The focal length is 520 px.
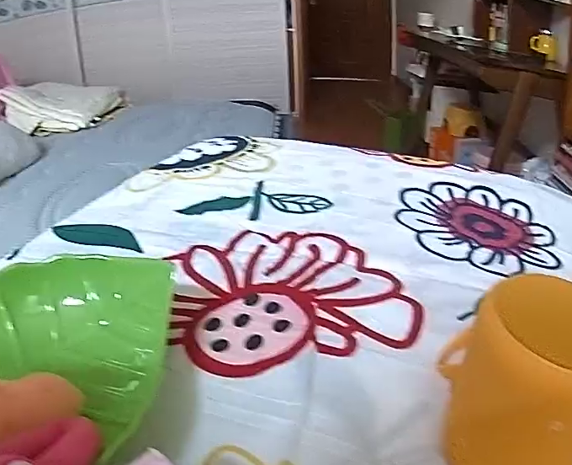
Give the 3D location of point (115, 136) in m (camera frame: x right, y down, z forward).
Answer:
(-0.629, -0.380, 1.884)

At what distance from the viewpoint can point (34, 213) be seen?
1268 mm

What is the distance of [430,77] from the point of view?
263.6cm

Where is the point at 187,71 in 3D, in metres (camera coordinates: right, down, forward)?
(-0.636, -1.135, 3.444)

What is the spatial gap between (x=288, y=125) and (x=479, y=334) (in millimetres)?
2169

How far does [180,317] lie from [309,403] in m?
0.105

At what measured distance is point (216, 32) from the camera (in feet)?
10.955

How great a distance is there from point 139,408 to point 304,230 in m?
0.232

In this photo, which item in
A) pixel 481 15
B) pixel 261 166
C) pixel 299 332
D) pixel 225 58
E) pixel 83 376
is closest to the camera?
pixel 83 376

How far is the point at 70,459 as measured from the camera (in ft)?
0.509

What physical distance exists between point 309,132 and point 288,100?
13.83 inches

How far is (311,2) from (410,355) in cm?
528.7

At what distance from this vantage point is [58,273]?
28.7cm

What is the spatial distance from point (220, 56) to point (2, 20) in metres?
1.634

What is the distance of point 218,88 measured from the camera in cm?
349.0

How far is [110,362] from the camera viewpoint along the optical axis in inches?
10.21

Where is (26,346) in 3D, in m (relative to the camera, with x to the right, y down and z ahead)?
(-0.153, 0.064, 0.274)

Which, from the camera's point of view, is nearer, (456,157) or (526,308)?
(526,308)

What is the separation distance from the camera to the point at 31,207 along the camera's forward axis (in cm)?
130.4

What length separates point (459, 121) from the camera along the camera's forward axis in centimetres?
252.4

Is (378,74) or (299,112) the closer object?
(299,112)

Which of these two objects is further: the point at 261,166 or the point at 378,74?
the point at 378,74

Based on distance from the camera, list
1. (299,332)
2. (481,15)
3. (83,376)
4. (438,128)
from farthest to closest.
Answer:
(438,128), (481,15), (299,332), (83,376)
